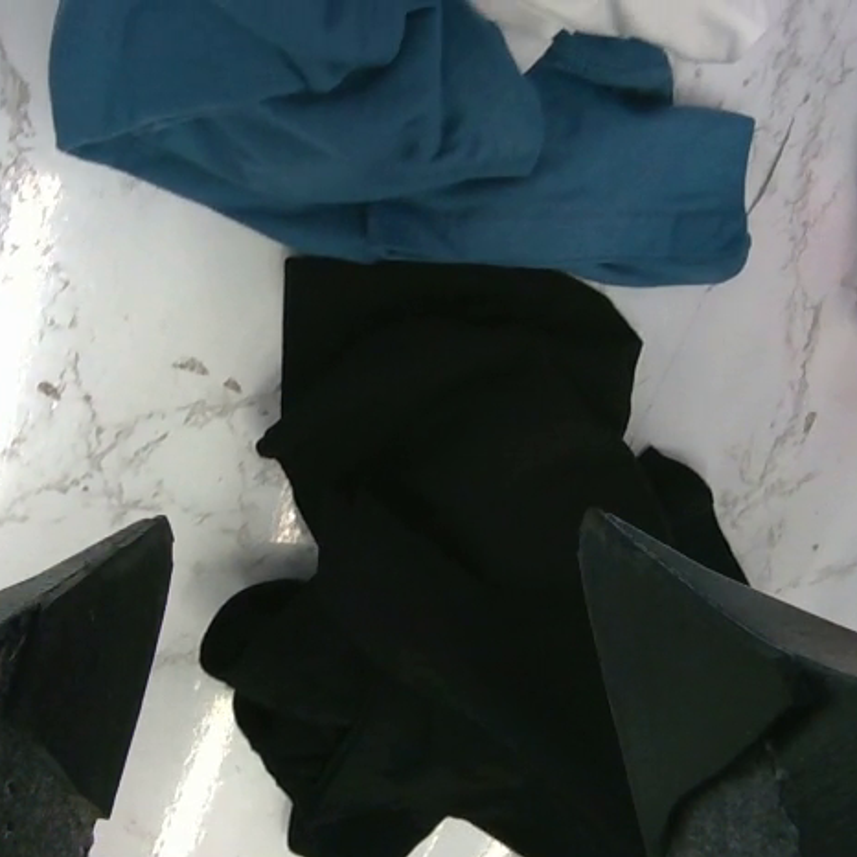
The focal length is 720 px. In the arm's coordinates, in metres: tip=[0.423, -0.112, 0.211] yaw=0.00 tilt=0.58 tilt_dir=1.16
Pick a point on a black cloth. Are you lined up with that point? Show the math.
Black cloth: at (416, 685)
Going straight down, the gripper lands at: (266, 340)
Gap right in the picture ≈ 0.050 m
Gap up in the picture ≈ -0.143 m
Picture right, in the arm's axes = (cos(yaw), sin(yaw)) = (cos(0.00), sin(0.00)) = (1.000, 0.000)
Picture up, in the arm's axes = (-sin(yaw), cos(yaw)) = (0.000, 1.000)
Move = gap right × picture right + gap up × picture up = 0.050 × (1.000, 0.000) + (-0.143) × (0.000, 1.000) = (0.050, -0.143) m
New position = tip + move = (0.423, -0.112) + (0.050, -0.143) = (0.473, -0.255) m
Distance to move = √(0.050² + (-0.143)²) = 0.151 m
Lined up (within 0.02 m)? 0.151 ≥ 0.02, so no
